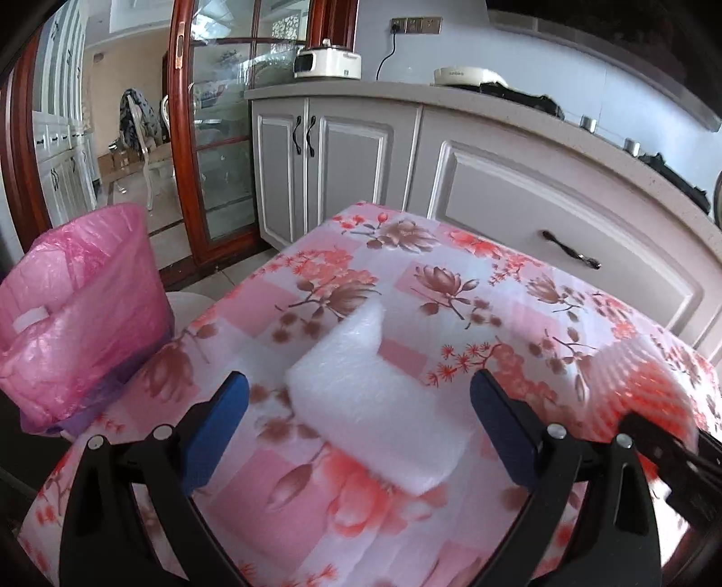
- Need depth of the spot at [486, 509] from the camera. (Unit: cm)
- Maybe 10.9 centimeters.
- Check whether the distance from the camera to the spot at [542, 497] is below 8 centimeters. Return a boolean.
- true
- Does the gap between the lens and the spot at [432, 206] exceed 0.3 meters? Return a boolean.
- true
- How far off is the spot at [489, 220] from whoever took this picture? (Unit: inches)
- Its depth is about 19.4 inches.
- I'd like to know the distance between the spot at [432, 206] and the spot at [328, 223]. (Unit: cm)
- About 32.8 centimeters apart.
